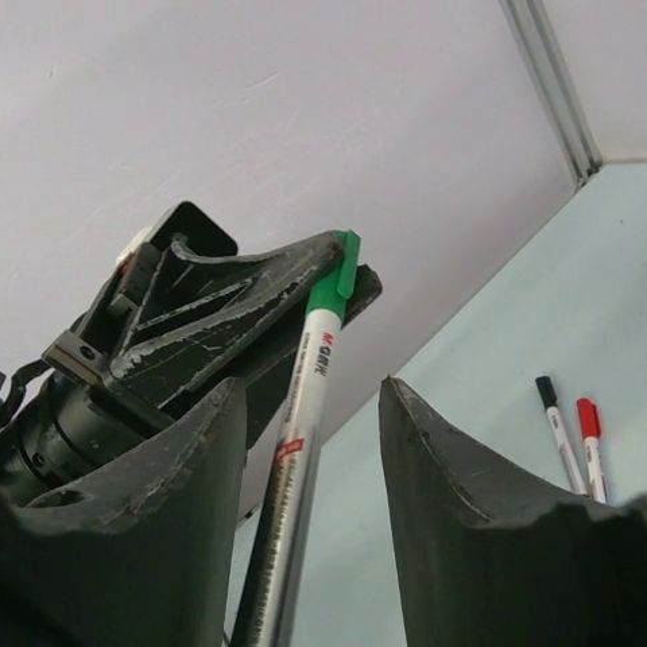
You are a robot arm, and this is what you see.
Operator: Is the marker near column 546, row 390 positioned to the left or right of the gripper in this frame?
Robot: To grasp the marker near column 546, row 390, the jaws have to slide right.
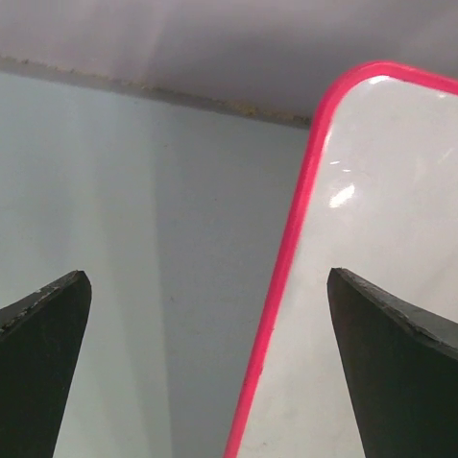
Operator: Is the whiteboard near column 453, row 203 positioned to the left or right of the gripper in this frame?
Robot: To grasp the whiteboard near column 453, row 203, the jaws have to slide right.
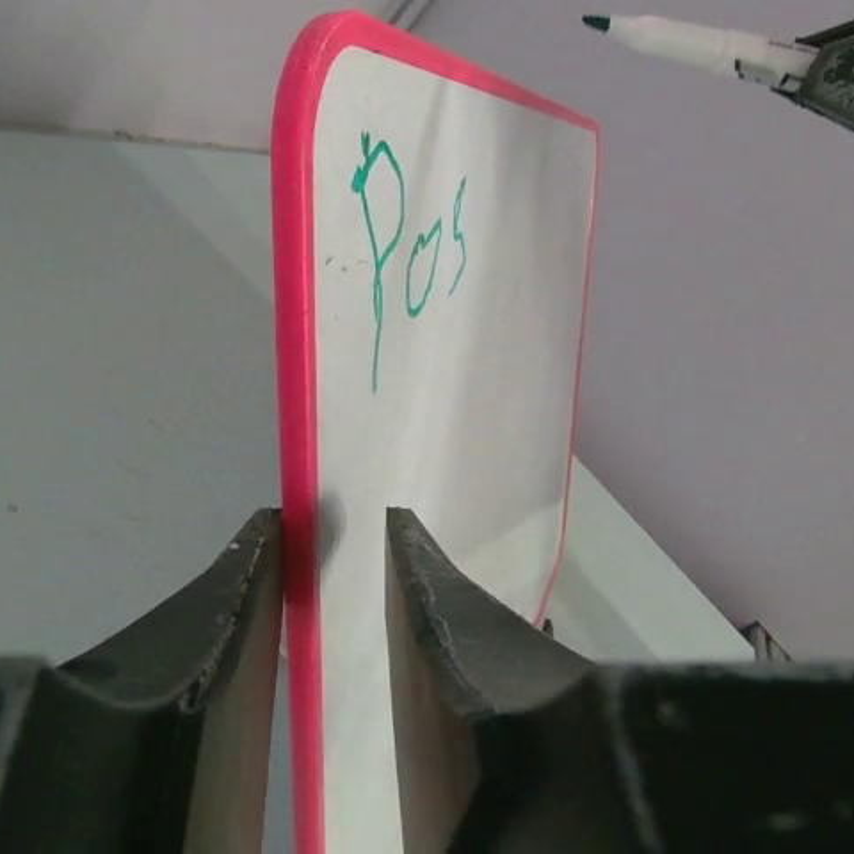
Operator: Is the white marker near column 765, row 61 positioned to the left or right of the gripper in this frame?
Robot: To grasp the white marker near column 765, row 61, the jaws have to slide right.
